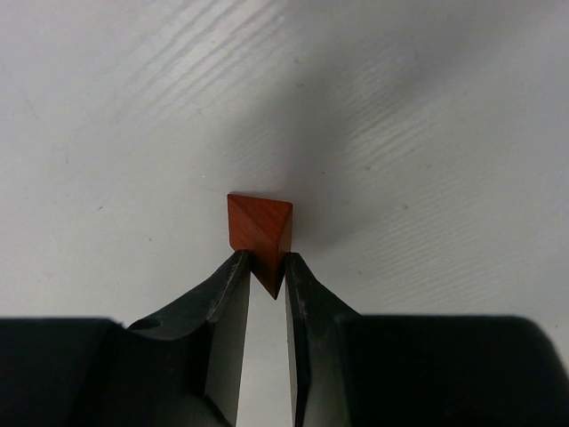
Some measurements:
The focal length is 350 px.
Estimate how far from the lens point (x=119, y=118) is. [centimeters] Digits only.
13.6

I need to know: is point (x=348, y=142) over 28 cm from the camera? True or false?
false

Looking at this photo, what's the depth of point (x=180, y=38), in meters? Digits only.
0.119

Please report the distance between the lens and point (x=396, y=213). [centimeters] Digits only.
14.8

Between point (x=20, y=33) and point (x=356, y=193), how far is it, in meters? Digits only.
0.137

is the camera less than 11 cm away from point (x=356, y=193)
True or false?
false

